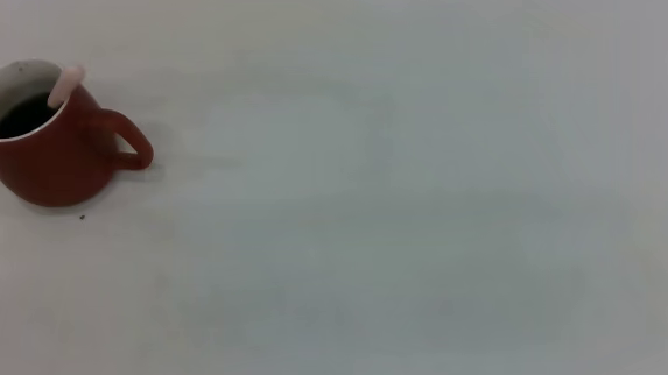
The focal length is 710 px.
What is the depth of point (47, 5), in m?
0.68
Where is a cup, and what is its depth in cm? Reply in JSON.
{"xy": [58, 156], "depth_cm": 52.4}
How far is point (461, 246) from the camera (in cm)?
53.9
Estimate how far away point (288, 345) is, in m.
0.51
